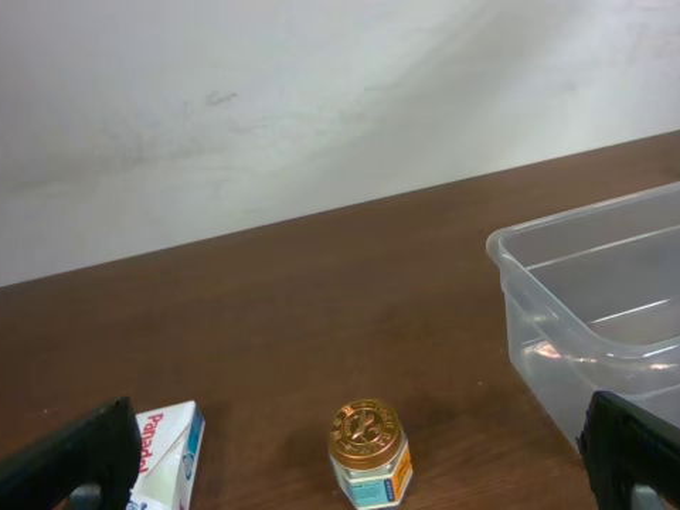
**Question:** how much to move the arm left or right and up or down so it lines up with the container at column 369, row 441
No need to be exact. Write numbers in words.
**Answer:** zero centimetres to the right, twelve centimetres down

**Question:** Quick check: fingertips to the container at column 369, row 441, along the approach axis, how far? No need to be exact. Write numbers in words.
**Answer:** ten centimetres

